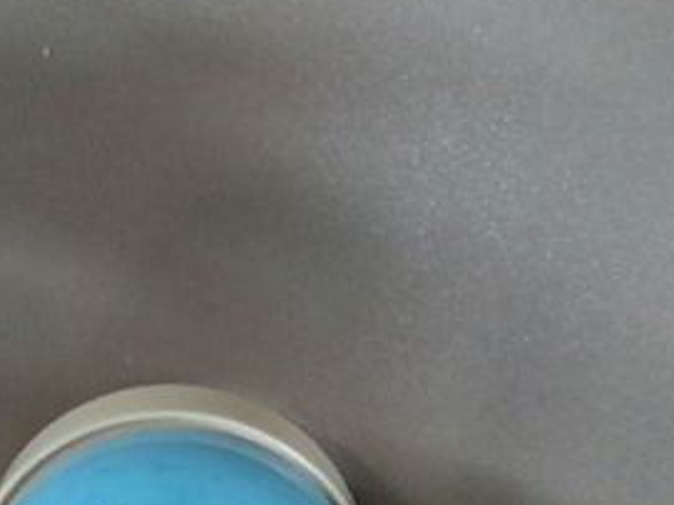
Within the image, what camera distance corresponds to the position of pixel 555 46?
150 mm

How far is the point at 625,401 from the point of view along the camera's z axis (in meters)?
0.159

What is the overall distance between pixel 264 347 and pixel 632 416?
6.0 cm

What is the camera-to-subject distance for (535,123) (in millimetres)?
151

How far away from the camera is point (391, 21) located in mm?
146

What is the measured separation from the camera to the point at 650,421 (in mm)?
160

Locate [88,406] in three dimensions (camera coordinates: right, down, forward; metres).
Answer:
(-0.039, 0.024, 0.148)

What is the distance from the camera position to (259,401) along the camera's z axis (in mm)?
152

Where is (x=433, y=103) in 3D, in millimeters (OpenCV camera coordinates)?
(14, -23, 148)

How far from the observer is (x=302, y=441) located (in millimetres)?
150

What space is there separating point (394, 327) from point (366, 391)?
0.037 ft

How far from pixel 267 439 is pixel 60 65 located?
64mm

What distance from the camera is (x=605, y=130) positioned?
0.500 feet

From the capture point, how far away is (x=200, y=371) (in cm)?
15.0

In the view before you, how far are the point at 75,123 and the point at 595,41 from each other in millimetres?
80

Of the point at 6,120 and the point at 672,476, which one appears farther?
the point at 672,476

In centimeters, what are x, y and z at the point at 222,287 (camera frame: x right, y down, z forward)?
(-1.8, 0.5, 14.9)

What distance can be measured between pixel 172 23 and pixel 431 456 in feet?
0.259
